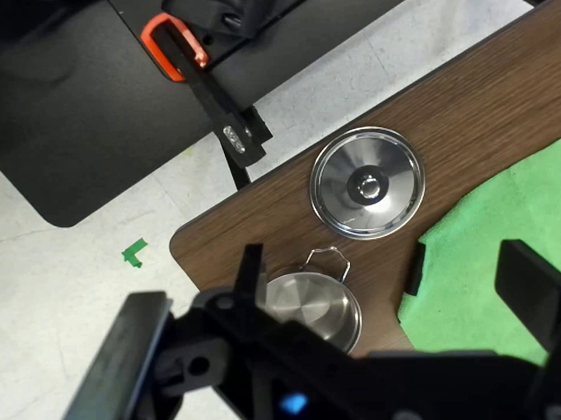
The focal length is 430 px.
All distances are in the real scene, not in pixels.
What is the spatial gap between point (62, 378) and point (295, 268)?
120.7 centimetres

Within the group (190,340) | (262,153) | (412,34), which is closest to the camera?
(190,340)

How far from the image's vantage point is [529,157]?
1.169 ft

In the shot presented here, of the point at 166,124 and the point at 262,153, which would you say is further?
the point at 166,124

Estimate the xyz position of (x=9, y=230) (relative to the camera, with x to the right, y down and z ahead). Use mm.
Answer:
(-697, 54, 1164)

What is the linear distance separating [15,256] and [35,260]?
0.160 ft

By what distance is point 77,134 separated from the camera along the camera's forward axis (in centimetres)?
32.6

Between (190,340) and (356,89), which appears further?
(356,89)

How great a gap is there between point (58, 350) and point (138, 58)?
122.0cm

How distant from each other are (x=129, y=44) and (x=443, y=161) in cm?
26.1

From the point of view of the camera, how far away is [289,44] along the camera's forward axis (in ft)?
0.981

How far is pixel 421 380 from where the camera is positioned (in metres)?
0.086

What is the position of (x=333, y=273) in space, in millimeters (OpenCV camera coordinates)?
(49, 59, 392)

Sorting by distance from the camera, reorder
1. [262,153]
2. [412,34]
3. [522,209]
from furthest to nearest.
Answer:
[412,34] > [522,209] > [262,153]

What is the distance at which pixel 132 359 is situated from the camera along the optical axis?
92 mm

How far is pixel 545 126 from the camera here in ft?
1.145

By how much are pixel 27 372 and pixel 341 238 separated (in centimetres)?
128.6

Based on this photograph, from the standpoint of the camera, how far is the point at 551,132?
350 millimetres

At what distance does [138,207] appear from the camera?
115.4 cm

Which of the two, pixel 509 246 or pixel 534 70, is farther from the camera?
pixel 534 70

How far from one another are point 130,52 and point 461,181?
28.2 cm

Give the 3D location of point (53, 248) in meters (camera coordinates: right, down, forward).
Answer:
(-0.596, 0.103, 1.181)

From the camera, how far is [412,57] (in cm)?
103.1
